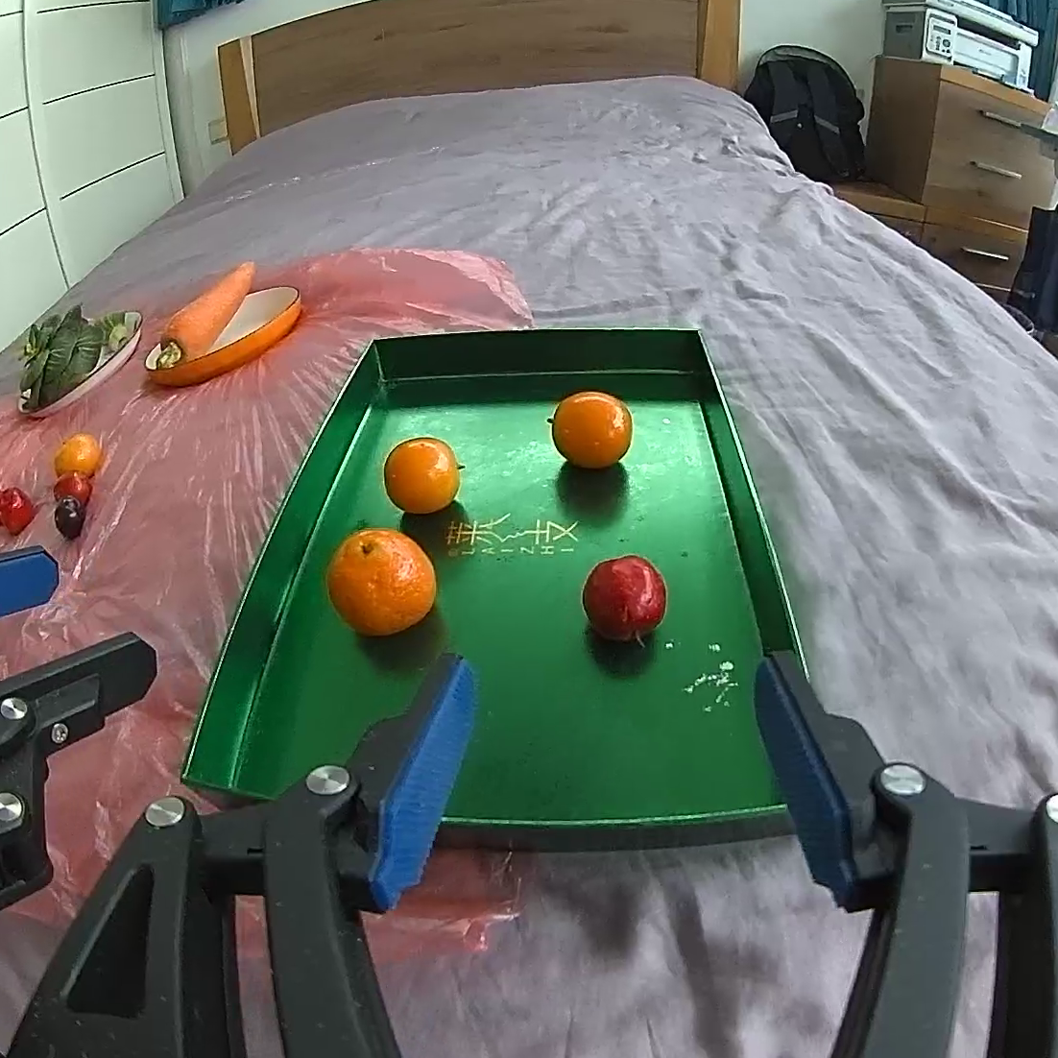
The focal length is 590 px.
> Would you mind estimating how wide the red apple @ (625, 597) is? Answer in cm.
roughly 3.3 cm
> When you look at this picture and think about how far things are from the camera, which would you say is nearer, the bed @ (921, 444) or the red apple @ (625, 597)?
the red apple
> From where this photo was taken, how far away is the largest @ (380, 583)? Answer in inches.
roughly 8.5 in
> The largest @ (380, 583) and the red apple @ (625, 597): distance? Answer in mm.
roughly 94 mm
